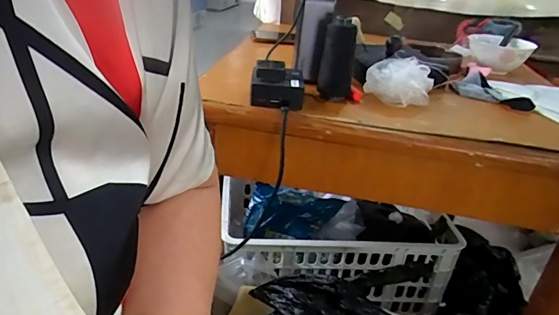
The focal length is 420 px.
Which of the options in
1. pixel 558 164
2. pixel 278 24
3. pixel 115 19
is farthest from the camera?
pixel 278 24

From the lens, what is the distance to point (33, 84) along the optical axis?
156 millimetres

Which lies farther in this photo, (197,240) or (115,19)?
(197,240)

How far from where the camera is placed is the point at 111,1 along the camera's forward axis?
0.654 feet

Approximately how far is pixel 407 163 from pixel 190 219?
0.300 m

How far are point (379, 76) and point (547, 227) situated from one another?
0.969ft

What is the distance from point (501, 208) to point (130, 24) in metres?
0.518

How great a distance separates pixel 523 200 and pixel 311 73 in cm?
33.4

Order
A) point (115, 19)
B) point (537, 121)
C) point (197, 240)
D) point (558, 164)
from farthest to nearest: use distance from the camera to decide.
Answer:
point (537, 121) → point (558, 164) → point (197, 240) → point (115, 19)

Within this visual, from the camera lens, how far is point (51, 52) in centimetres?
16.0

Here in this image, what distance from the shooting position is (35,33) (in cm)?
15.5

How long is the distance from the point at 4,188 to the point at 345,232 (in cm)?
79.0

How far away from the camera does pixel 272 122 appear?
21.79 inches

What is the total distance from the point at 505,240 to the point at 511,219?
911 mm

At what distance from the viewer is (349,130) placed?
1.763ft

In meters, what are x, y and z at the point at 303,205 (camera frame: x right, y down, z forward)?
(0.049, 0.098, 0.857)

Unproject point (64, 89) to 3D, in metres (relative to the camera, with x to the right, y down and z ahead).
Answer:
(-0.086, -0.027, 0.167)

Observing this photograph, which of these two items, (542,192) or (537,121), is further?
(537,121)

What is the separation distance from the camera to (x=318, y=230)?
88.9cm

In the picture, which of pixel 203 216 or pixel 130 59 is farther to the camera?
pixel 203 216

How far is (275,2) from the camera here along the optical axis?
108.0 centimetres

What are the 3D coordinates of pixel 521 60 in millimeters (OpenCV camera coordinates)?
(459, -184, 807)

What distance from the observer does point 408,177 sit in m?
0.522
